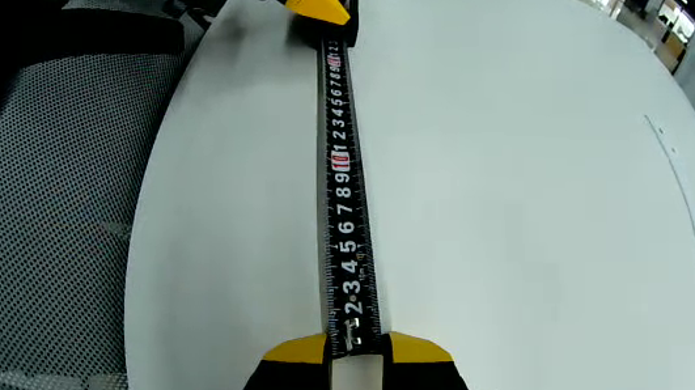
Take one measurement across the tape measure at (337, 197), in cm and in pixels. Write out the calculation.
Real span ≈ 2.3 cm
Edge pixels: (321, 199), (366, 196)
Span in the image = sqrt((366 - 321)^2 + (199 - 196)^2) = 45 px
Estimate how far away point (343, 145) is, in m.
0.16
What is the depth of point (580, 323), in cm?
12.0
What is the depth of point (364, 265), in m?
0.12
